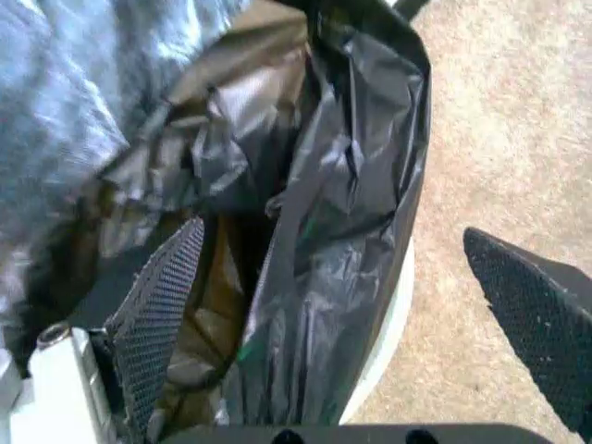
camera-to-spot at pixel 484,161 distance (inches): 17.6
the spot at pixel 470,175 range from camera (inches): 17.9
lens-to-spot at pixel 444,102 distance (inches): 19.1
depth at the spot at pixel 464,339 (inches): 16.8
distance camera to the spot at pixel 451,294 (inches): 17.4
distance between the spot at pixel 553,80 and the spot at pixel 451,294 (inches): 10.6
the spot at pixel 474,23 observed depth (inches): 19.0
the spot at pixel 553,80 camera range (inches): 16.6
